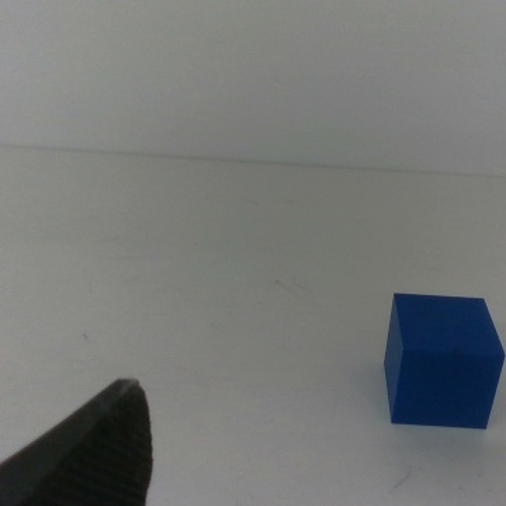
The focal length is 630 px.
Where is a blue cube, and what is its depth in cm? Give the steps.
Position in the image: (442, 357)
Edge pixels: (440, 426), (448, 297)
Apparent span = √((448 − 440)² + (426 − 297)²) = 129 px
Actual span ≈ 7.0 cm
Depth = focal length × actual span ÷ apparent span = 630 × 7.0 ÷ 129 = 34.2 cm
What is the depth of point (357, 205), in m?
0.579
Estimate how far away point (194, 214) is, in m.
0.539
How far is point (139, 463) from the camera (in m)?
0.109
